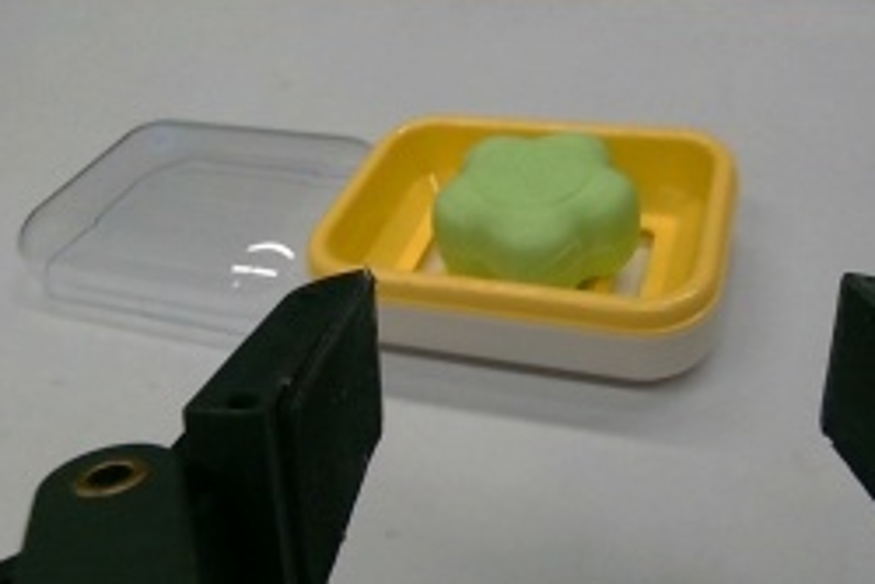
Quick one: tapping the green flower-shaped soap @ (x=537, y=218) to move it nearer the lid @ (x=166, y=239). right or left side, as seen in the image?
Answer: Right
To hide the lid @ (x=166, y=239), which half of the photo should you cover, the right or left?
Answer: Left
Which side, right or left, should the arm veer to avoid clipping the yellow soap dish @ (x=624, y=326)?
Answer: Left
